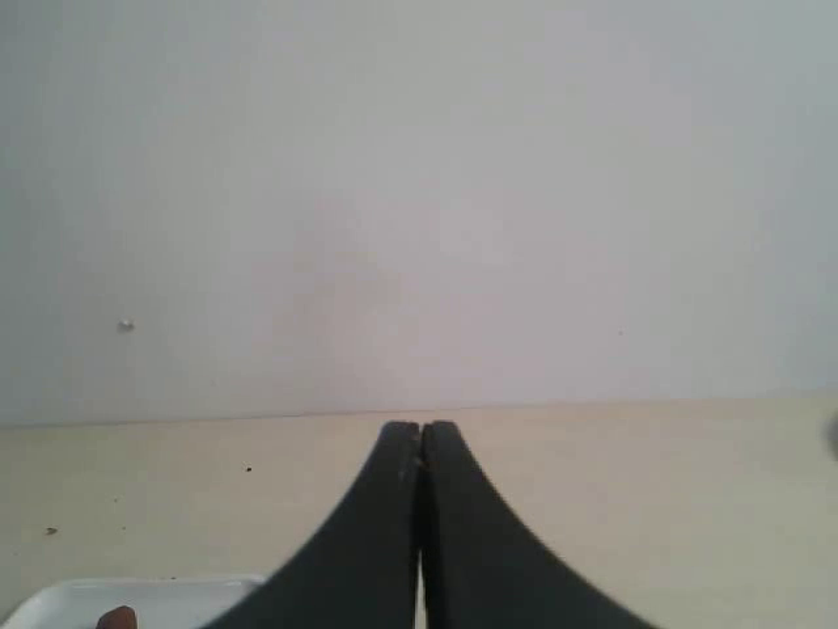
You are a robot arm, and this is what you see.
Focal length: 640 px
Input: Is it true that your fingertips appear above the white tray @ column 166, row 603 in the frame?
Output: Yes.
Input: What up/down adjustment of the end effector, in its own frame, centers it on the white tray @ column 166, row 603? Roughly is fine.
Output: 0.30 meters down.
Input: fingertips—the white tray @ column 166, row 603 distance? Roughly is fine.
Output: 0.43 meters.
